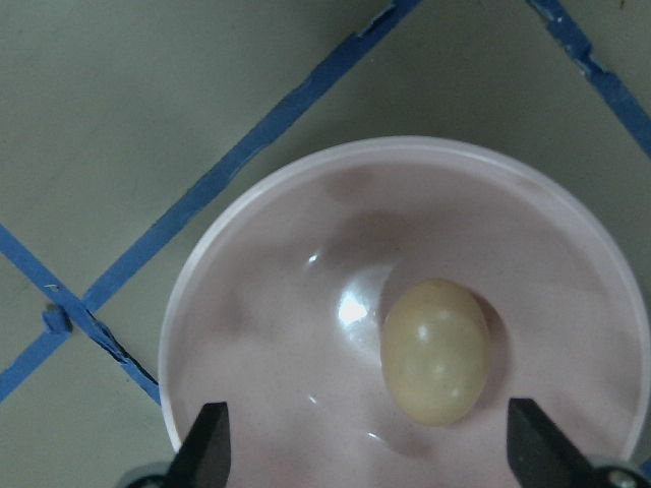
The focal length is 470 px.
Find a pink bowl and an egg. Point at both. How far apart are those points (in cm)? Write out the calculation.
Pink bowl: at (288, 287), depth ≈ 19.4 cm
Egg: at (434, 343), depth ≈ 18.1 cm
Offset across the image ≈ 6.1 cm
Depth offset = 19.4 − 18.1 = 1.3 cm
Straight-line distance = √(offset across the image² + depth offset²) = √(6.1² + 1.3²) = 6.2 cm
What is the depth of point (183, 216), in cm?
20.8
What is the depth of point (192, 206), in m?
0.207
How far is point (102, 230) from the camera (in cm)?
21.0
